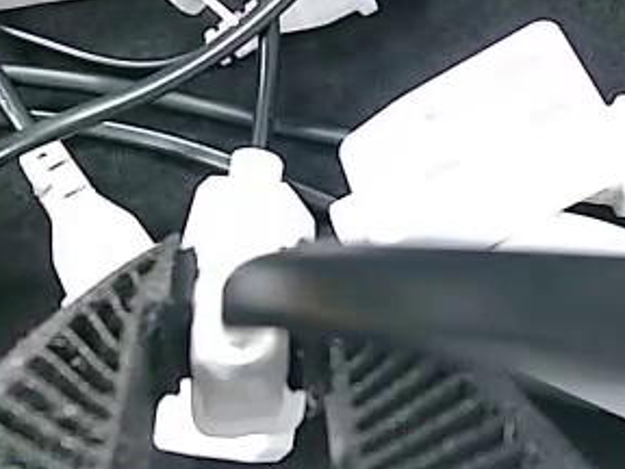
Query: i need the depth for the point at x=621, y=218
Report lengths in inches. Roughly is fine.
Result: Looks like 8 inches.
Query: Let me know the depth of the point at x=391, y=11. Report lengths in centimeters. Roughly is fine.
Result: Approximately 22 centimeters.
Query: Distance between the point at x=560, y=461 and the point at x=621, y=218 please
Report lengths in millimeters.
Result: Somewhere around 121 millimeters.
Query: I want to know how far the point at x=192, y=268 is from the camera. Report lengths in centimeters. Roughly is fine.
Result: Roughly 13 centimeters.
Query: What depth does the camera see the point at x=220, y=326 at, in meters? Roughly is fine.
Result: Around 0.12 meters.
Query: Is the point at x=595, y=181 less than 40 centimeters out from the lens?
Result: Yes
